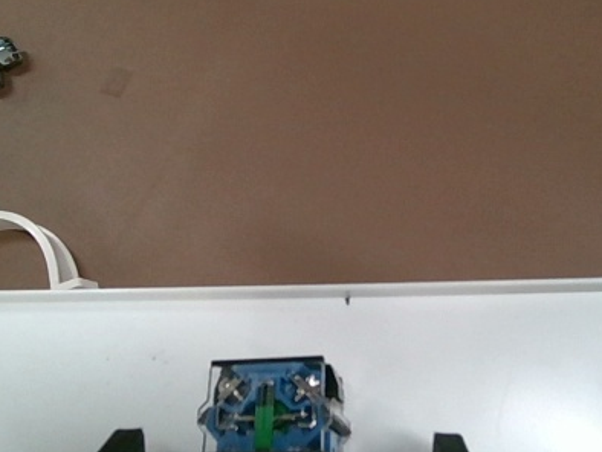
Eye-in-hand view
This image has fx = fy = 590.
### is the spot at pixel (x=521, y=347) nearer to camera compared to the spot at pixel (x=193, y=60)
(yes/no)
yes

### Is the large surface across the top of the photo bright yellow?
No, it's brown.

### Depth reading at the spot at pixel (x=191, y=269)? Answer in m. Number only.
0.447

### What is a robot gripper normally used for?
It is used to grasp and hold objects.

### How far is the point @ (x=269, y=443) from where the picture was taken? Answer in m. Number only.
0.150

### Is the spot at pixel (x=579, y=240) further away from the camera than the spot at pixel (x=109, y=264)? (yes/no)
no

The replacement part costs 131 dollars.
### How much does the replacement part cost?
131 dollars

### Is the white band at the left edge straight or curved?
The white band is curved.

